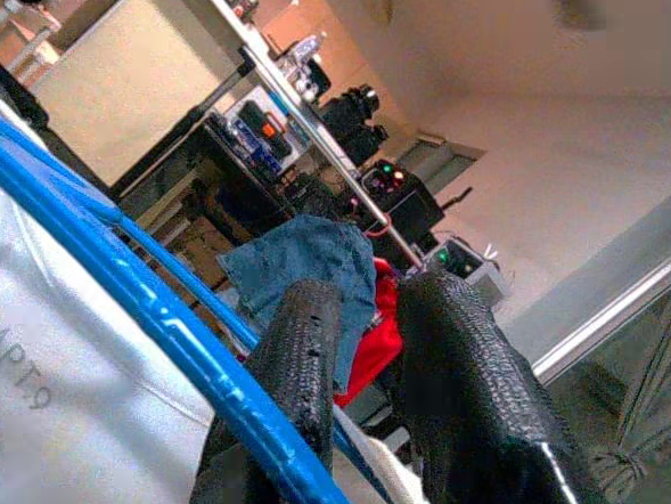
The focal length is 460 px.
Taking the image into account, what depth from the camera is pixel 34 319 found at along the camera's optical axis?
123 millimetres

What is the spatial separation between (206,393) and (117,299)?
0.052 feet

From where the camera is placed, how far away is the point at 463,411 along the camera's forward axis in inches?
2.51

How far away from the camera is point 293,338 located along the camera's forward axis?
0.238 ft

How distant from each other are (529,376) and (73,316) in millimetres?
110

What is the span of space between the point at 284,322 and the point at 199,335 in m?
0.02

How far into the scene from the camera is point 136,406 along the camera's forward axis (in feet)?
0.37

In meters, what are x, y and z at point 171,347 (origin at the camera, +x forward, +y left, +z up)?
(0.054, 0.020, -0.011)

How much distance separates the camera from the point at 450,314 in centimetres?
7.5

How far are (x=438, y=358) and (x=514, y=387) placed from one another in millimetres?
14

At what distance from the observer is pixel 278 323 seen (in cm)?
7.6

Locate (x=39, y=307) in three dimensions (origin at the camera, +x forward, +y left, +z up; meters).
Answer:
(0.123, 0.080, -0.015)

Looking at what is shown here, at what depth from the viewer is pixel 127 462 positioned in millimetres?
111

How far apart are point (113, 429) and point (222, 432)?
0.07 meters

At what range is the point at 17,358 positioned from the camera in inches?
4.71

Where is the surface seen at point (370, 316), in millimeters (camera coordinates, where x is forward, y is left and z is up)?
(1006, -78, -141)

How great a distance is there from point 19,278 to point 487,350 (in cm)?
12.3

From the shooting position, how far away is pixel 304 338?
0.07 m
